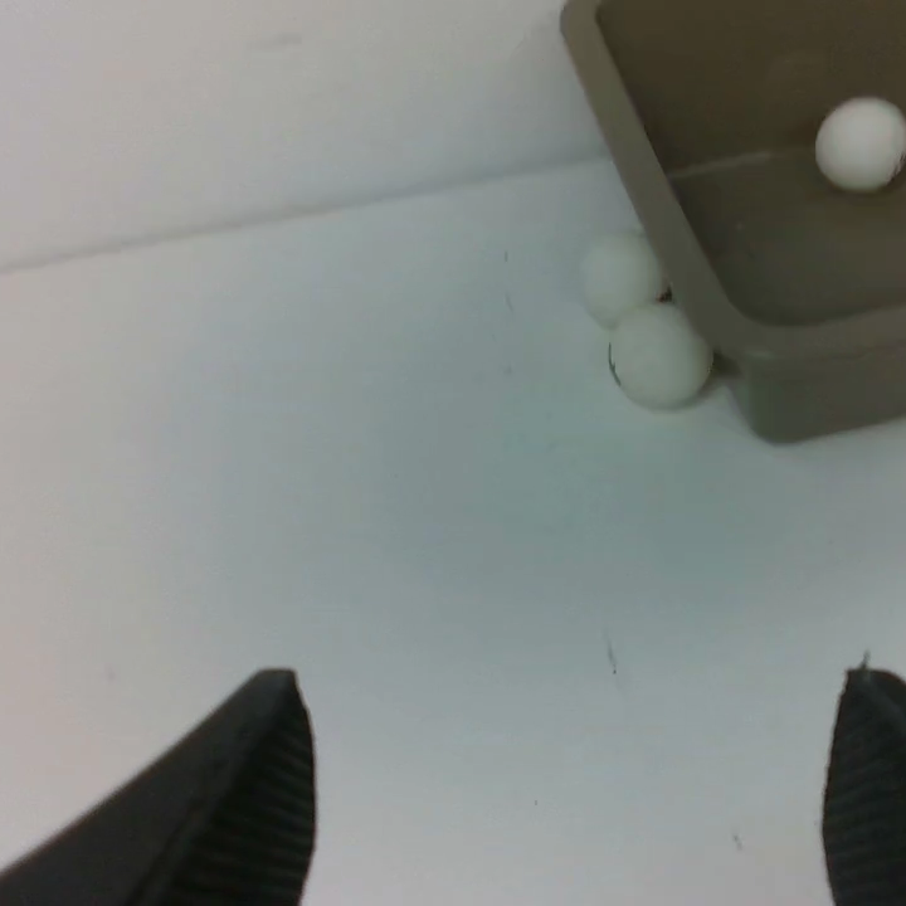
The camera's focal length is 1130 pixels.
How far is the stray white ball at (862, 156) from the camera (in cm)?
46.2
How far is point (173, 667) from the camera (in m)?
0.38
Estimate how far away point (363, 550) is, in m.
0.40
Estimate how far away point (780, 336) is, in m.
0.34
